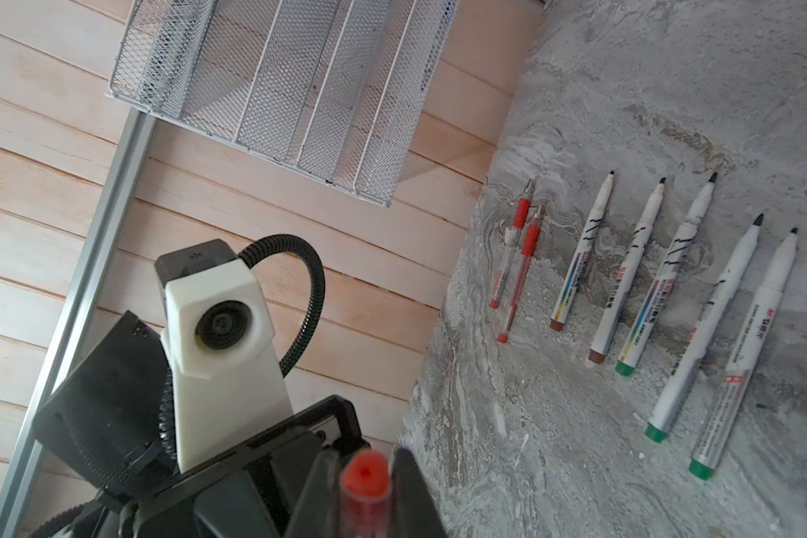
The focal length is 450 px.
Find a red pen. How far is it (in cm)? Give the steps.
Position in the image: (535, 224)
Edge pixels: (501, 342), (540, 205)
Size in the image = sqrt((540 - 501)**2 + (342 - 205)**2) = 142 px
Actual size ~ 13.3 cm
Depth = focal length * actual size / size in the image = 450 * 13.3 / 142 = 42.1 cm
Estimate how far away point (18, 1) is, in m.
0.528
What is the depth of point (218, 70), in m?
0.529
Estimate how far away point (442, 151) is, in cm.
64.9
